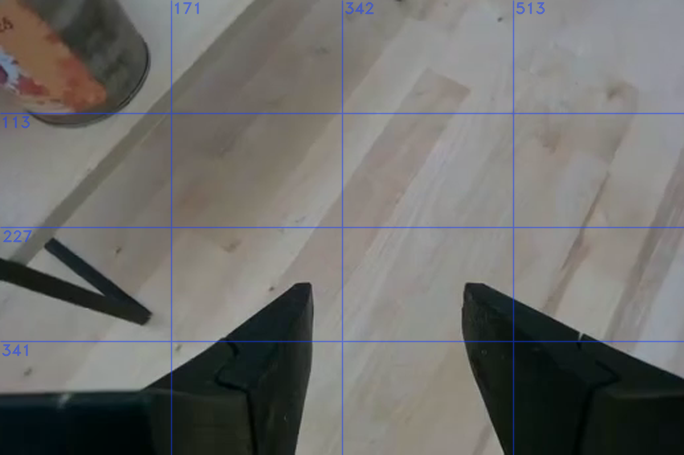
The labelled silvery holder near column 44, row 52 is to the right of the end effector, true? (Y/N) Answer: N.
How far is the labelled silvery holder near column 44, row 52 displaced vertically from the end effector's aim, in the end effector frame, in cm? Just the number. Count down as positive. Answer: -6.2
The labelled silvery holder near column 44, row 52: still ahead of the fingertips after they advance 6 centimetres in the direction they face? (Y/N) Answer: Y.
